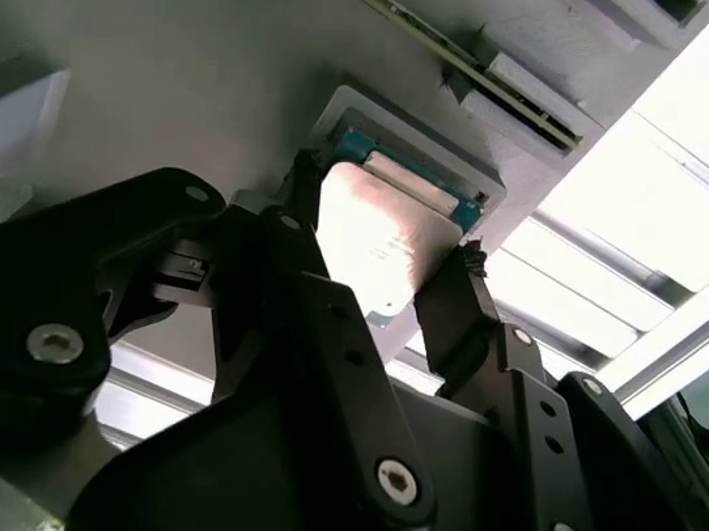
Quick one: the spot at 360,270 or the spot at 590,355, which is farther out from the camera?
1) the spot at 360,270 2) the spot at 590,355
2)

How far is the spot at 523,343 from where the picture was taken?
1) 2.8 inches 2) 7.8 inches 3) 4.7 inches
3)

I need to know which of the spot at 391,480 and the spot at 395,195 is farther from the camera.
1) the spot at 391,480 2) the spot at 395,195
2)

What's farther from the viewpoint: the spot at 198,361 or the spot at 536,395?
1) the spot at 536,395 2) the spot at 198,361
2)

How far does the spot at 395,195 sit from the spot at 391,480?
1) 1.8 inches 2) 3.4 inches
2)

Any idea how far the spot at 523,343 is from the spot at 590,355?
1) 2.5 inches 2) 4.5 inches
2)

